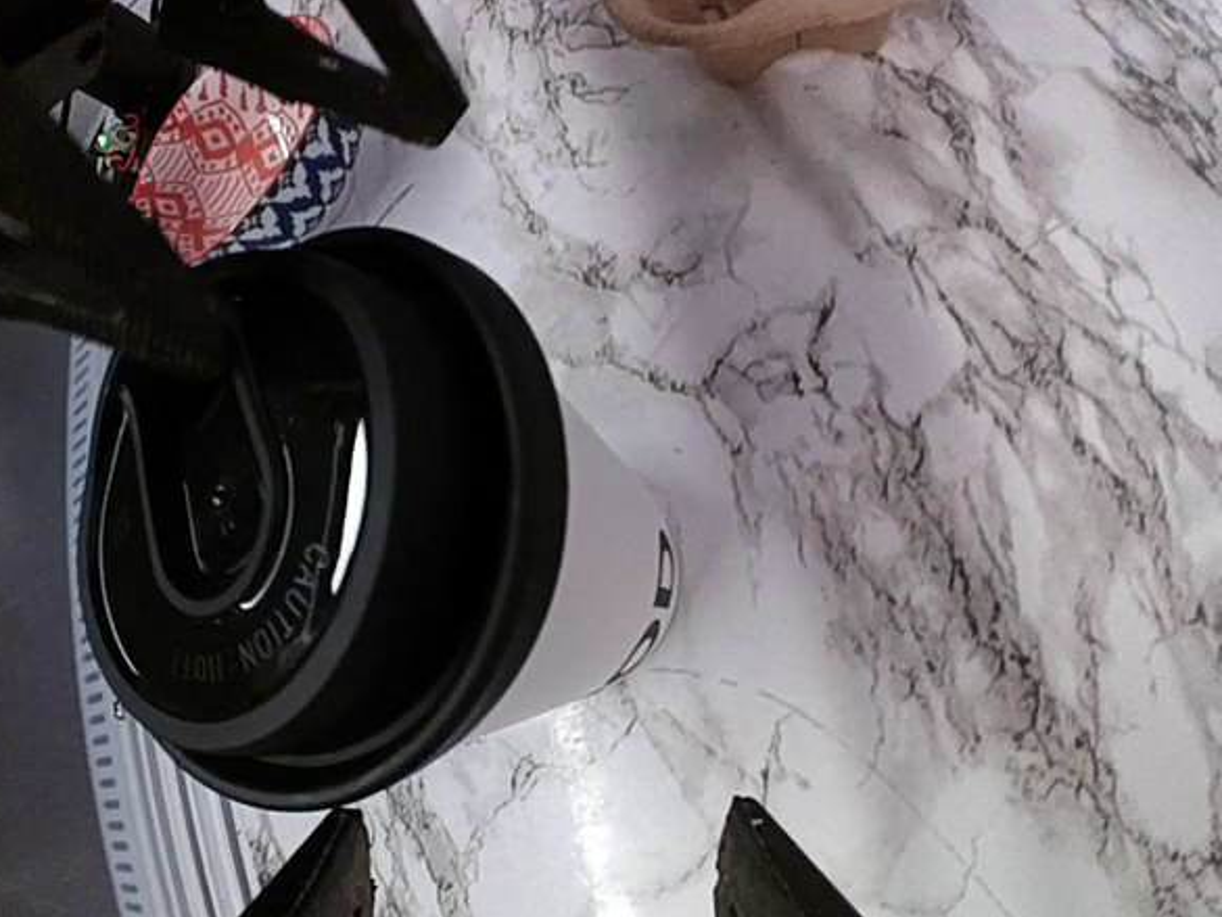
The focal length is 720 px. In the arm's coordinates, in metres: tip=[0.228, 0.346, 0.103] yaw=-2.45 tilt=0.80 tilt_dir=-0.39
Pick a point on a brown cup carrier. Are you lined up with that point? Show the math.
Brown cup carrier: at (736, 26)
Going straight down, the gripper lands at: (699, 752)
Offset right in the picture ≈ 0.038 m
Offset up in the picture ≈ 0.180 m
Picture right, in the arm's axes = (cos(yaw), sin(yaw)) = (cos(-2.45), sin(-2.45)) = (-0.770, -0.638)
Picture up, in the arm's axes = (-sin(yaw), cos(yaw)) = (0.638, -0.770)
Move = offset right · picture right + offset up · picture up = 0.038 · (-0.770, -0.638) + 0.180 · (0.638, -0.770) = (0.086, -0.163) m
New position = tip + move = (0.228, 0.346) + (0.086, -0.163) = (0.314, 0.183) m
Distance to move = √(0.086² + (-0.163)²) = 0.184 m
Lined up (within 0.02 m)? 0.184 ≥ 0.02, so no
